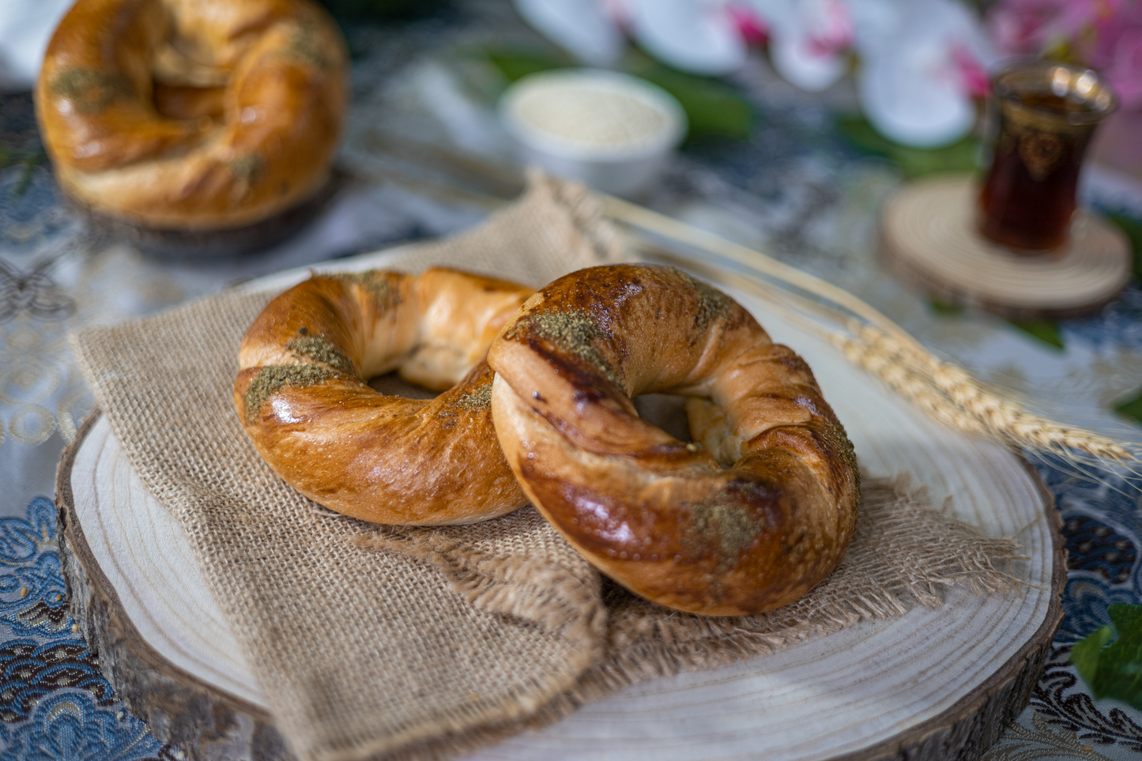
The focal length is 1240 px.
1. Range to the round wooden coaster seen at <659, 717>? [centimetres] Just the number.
35.6
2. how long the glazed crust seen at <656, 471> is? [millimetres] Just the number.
119
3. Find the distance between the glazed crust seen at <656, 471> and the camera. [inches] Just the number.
14.1
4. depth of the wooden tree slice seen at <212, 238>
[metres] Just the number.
0.533
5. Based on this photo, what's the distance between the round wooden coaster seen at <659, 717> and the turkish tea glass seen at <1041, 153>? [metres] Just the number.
0.313
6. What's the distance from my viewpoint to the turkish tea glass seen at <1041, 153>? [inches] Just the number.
20.8
